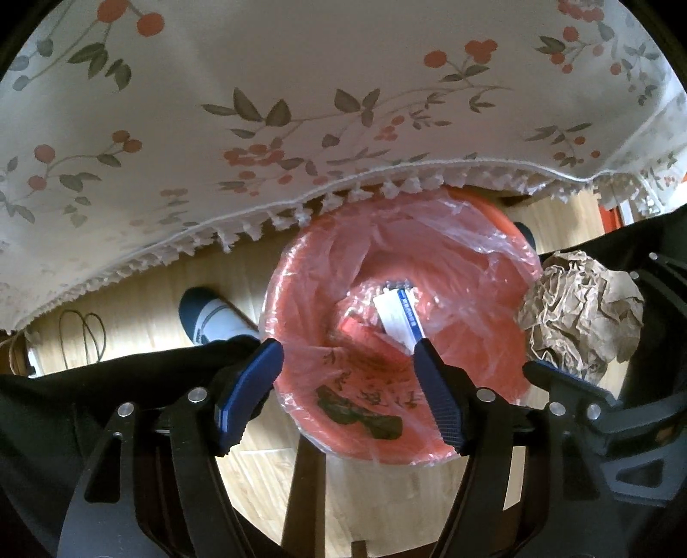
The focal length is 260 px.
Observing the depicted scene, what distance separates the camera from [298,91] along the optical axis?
78 mm

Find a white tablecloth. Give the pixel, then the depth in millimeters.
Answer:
(301, 107), 88 millimeters

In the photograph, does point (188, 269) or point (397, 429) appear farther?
point (188, 269)

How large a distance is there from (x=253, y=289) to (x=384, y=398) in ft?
1.049

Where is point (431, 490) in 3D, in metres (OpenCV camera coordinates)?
(0.236, 0.546, 0.491)

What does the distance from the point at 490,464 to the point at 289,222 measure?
0.633 ft

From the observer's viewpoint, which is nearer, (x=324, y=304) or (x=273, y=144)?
(x=273, y=144)

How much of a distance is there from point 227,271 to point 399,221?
1.208ft

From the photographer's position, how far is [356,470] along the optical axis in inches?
19.23

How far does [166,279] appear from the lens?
496mm

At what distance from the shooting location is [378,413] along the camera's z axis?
0.974 ft

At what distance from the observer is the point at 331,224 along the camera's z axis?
9.16 inches

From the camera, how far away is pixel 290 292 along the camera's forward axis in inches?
9.25

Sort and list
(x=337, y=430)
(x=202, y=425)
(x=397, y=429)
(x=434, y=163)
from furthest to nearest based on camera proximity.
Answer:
1. (x=397, y=429)
2. (x=337, y=430)
3. (x=434, y=163)
4. (x=202, y=425)

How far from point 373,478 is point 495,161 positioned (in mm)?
648

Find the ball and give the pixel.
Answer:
(580, 309)

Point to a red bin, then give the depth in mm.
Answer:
(507, 369), 261 mm

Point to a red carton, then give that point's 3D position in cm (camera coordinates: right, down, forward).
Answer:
(372, 339), at (5.3, 9.9, 42.7)

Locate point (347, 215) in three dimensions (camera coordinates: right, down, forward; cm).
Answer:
(0.6, -5.8, 23.4)

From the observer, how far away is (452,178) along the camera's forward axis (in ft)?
0.615

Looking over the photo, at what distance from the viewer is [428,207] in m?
0.235
